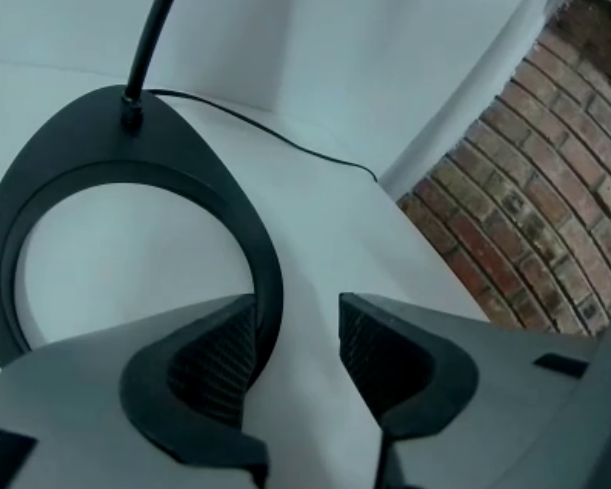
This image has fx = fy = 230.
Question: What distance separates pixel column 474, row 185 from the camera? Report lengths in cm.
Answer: Around 41.3 centimetres.

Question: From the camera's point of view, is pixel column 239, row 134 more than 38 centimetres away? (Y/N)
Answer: N.

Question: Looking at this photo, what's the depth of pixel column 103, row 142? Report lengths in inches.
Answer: It's about 3.8 inches away.

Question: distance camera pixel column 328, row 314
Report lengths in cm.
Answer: Maybe 14.8 centimetres.

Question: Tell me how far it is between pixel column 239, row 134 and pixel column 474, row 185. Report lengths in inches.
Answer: Approximately 18.3 inches.

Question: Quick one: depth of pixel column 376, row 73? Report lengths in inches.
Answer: Depth: 12.1 inches.

